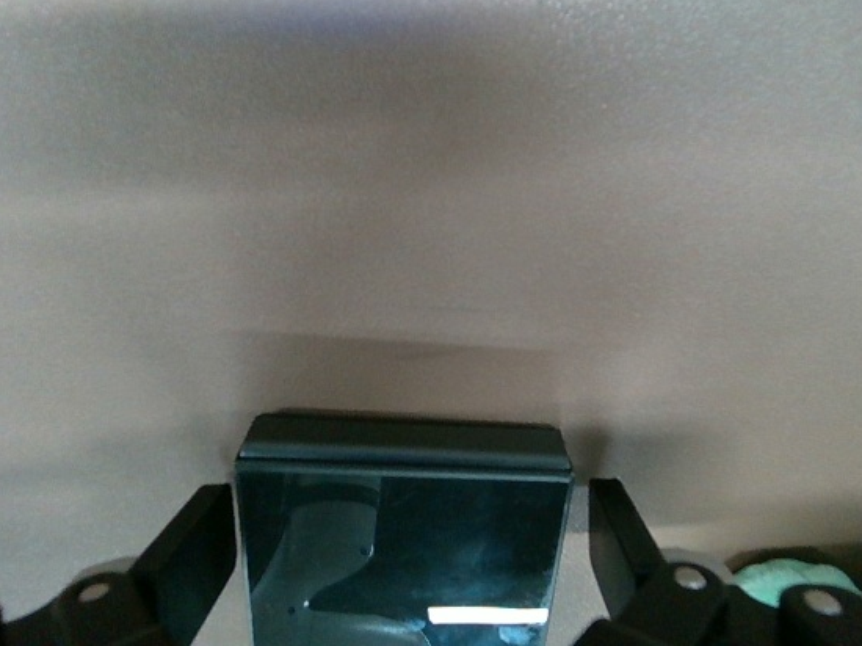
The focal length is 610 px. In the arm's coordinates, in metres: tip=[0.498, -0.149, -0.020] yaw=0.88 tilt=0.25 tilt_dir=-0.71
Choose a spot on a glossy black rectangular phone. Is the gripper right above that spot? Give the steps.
Glossy black rectangular phone: pixel (406, 546)
Spot straight below the gripper: (412, 493)
Gap right in the image: about 0.001 m
Gap up in the image: about 0.011 m (measured in the arm's xy plane; from this camera angle, the point appears below the landing spot)
Image right, in the arm's axes = (cos(yaw), sin(yaw)) = (cos(0.88), sin(0.88)) = (0.637, 0.771)
Image up, in the arm's axes = (-sin(yaw), cos(yaw)) = (-0.771, 0.637)
Move = gap right * image right + gap up * image up = 0.001 * (0.637, 0.771) + 0.011 * (-0.771, 0.637) = (-0.008, 0.008) m
New position = tip + move = (0.498, -0.149) + (-0.008, 0.008) = (0.490, -0.141) m
Distance to move = sqrt((-0.008)^2 + 0.008^2) = 0.011 m
Lined up (within 0.02 m)? 0.011 < 0.02, so yes
